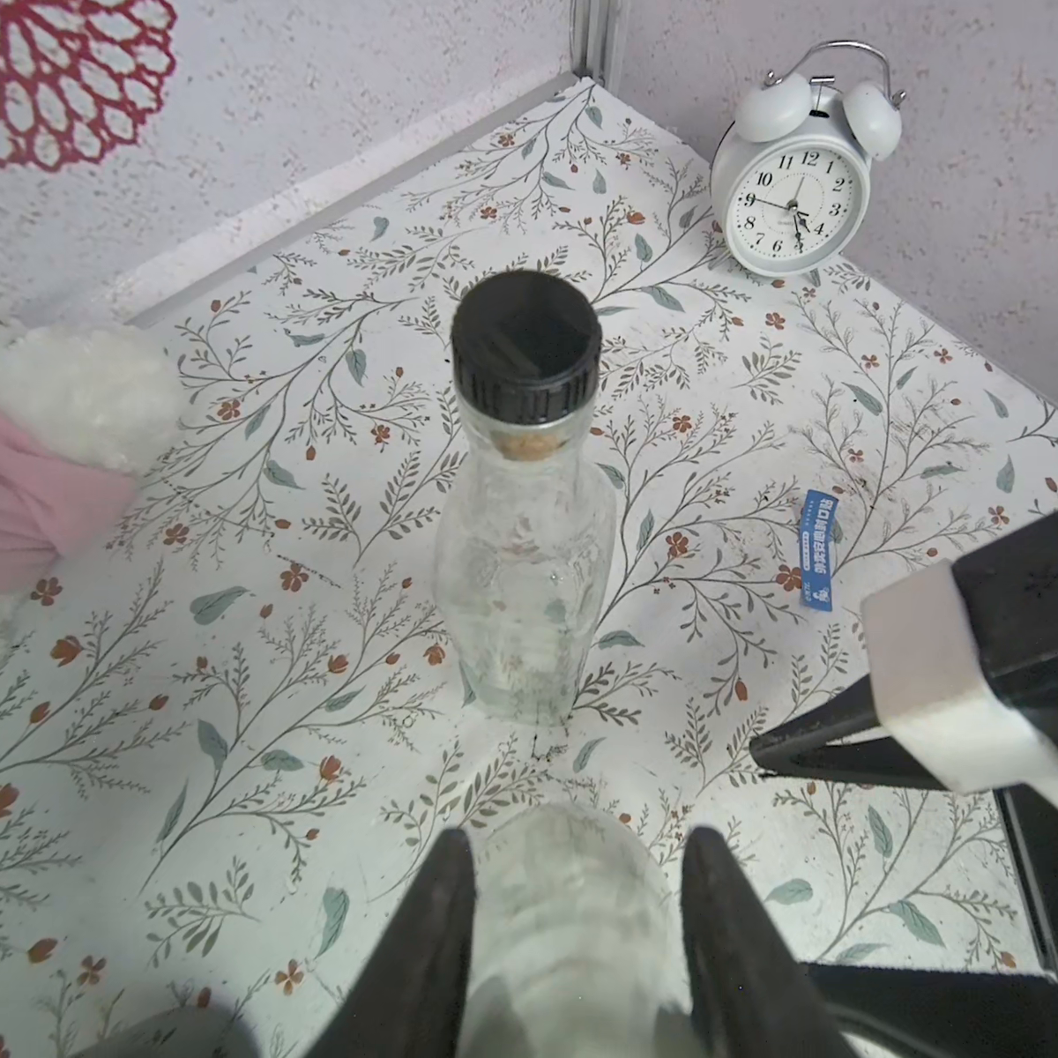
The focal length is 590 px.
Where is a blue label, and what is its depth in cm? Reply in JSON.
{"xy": [819, 504], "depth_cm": 39.1}
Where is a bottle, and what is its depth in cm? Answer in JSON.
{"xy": [525, 314], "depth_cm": 11.2}
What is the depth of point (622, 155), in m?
0.539
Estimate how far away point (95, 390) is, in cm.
29.4
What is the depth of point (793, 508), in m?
0.401
